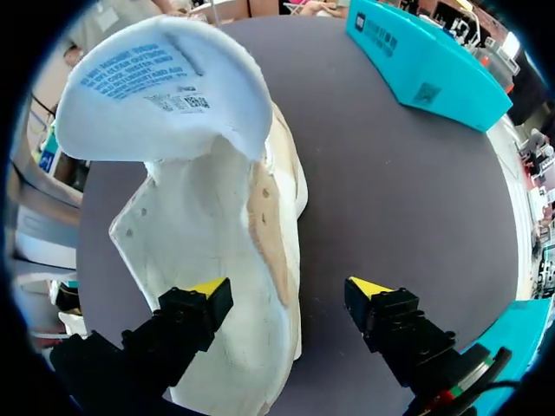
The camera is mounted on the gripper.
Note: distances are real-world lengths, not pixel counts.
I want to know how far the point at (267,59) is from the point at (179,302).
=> Just about 381 millimetres.
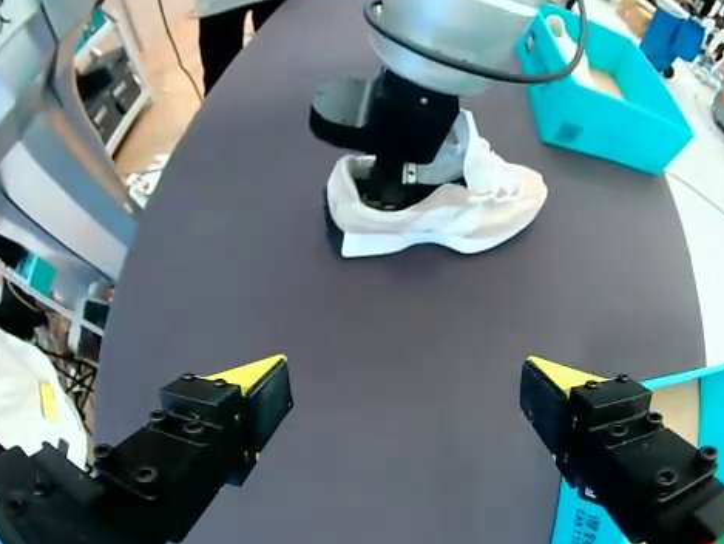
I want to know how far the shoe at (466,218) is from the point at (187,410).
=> Just about 340 millimetres.
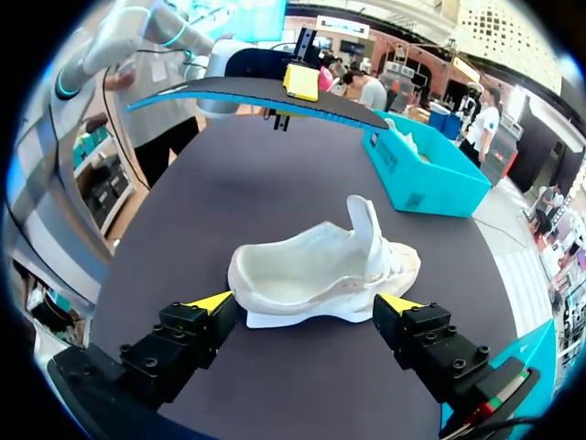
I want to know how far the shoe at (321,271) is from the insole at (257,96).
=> Just about 217 millimetres.
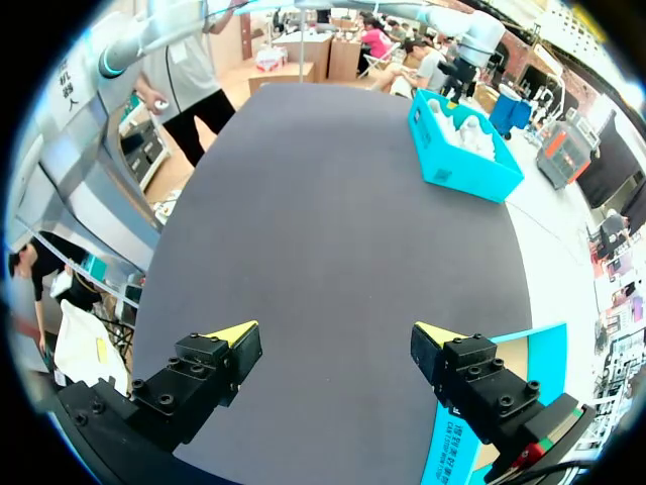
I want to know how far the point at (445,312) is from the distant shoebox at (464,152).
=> Just about 370 millimetres.
